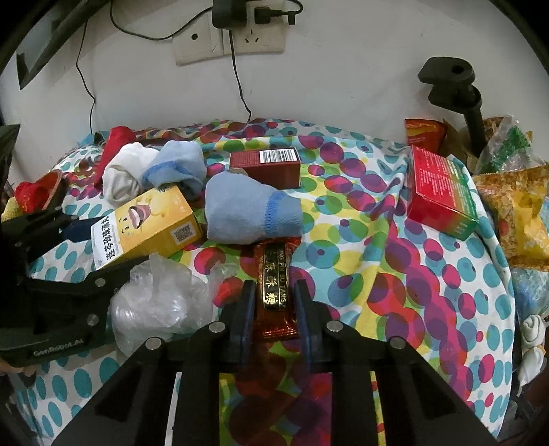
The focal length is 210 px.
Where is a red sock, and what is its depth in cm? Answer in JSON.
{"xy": [120, 135], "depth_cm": 20.6}
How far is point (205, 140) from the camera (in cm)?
24.7
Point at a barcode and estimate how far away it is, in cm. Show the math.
Position in the image: (277, 155)
Edge pixels: (260, 157), (296, 154)
Apparent span = √((296 − 260)² + (157 − 154)²) = 36 px
Real span ≈ 3.2 cm
Depth = focal length × real span / apparent span = 210 × 3.2 / 36 = 18.7 cm
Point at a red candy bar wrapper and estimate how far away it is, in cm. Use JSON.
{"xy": [275, 323], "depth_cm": 10.6}
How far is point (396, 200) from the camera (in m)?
0.155
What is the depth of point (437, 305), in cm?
11.2
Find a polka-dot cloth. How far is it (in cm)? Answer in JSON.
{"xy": [387, 274], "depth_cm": 13.3}
